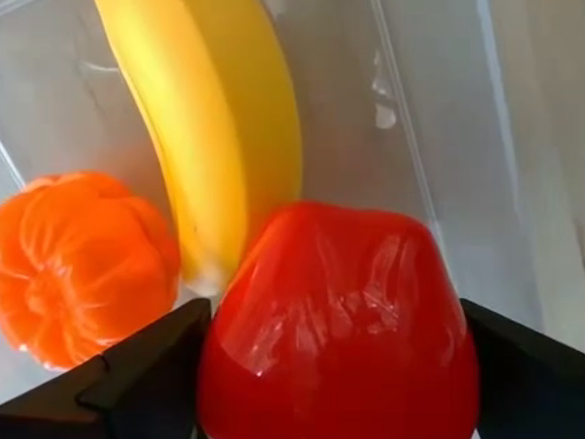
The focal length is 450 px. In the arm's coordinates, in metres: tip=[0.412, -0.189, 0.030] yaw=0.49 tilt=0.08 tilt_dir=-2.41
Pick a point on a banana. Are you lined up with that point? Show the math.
Banana: at (193, 42)
Going straight down, the gripper lands at: (339, 322)
Error right in the image: about -0.028 m
Error up in the image: about 0.062 m
Image right, in the arm's axes = (cos(yaw), sin(yaw)) = (cos(0.49), sin(0.49)) = (0.882, 0.471)
Image up, in the arm's axes = (-sin(yaw), cos(yaw)) = (-0.471, 0.882)
Move = error right * image right + error up * image up = -0.028 * (0.882, 0.471) + 0.062 * (-0.471, 0.882) = (-0.054, 0.041) m
New position = tip + move = (0.412, -0.189) + (-0.054, 0.041) = (0.358, -0.148) m
Length of the move = sqrt((-0.054)^2 + 0.041^2) = 0.068 m
Lined up (within 0.02 m)? 0.068 >= 0.02, so no
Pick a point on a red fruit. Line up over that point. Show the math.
Red fruit: at (338, 378)
Going straight down, the gripper lands at: (339, 322)
Error right in the image: about -0.001 m
Error up in the image: about 0.011 m, after correcting for the viewing angle (in raw pixels, the point is below the landing spot)
Image right, in the arm's axes = (cos(yaw), sin(yaw)) = (cos(0.49), sin(0.49)) = (0.882, 0.471)
Image up, in the arm's axes = (-sin(yaw), cos(yaw)) = (-0.471, 0.882)
Move = error right * image right + error up * image up = -0.001 * (0.882, 0.471) + 0.011 * (-0.471, 0.882) = (-0.006, 0.009) m
New position = tip + move = (0.412, -0.189) + (-0.006, 0.009) = (0.406, -0.180) m
Length of the move = sqrt((-0.006)^2 + 0.009^2) = 0.011 m
Lined up before moving (within 0.02 m)? 0.011 < 0.02, so yes
